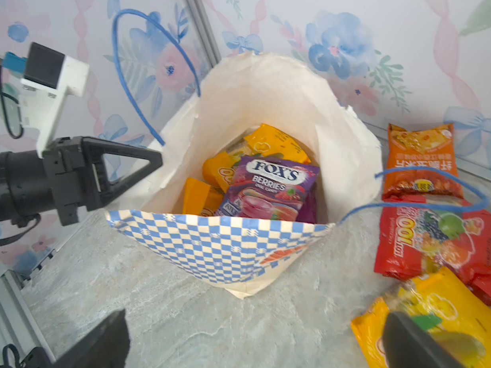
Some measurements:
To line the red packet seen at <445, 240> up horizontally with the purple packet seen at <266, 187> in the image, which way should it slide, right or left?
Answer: Left
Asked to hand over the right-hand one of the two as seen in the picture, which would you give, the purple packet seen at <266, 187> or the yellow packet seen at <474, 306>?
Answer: The yellow packet
